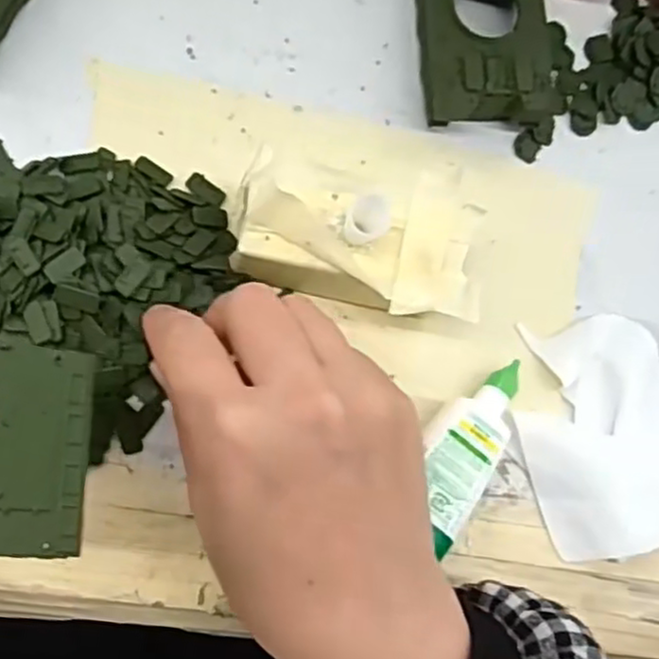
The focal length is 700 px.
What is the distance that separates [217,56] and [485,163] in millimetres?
113

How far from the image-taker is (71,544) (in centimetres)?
14.3

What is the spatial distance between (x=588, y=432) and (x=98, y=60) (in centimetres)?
23.6

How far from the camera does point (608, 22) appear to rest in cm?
33.1

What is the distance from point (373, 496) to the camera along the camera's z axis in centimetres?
19.2

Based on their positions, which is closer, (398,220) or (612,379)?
(398,220)

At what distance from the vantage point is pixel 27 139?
260 millimetres

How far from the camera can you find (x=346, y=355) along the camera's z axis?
0.681 ft

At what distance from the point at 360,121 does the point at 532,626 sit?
197 millimetres

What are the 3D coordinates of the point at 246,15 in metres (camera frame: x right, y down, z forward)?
(-0.034, -0.117, 0.293)

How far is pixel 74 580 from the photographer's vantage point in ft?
0.761

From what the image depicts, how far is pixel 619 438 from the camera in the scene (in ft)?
0.955

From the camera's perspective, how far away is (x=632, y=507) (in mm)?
282

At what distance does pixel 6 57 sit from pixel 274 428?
18.1 centimetres

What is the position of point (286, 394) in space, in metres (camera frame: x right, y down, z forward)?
(-0.012, 0.018, 0.184)

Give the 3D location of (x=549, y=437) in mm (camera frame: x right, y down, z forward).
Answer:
(86, 45, 287)

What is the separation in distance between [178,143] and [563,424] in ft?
0.608

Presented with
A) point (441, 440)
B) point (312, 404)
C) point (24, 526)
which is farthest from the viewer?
point (441, 440)

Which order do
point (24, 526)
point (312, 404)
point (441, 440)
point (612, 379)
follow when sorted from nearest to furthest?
point (24, 526) → point (312, 404) → point (441, 440) → point (612, 379)

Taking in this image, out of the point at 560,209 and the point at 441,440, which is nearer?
the point at 441,440

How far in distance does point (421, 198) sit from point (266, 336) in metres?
0.088

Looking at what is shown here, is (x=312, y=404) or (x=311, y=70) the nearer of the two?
(x=312, y=404)

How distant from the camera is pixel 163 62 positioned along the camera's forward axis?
0.280 meters
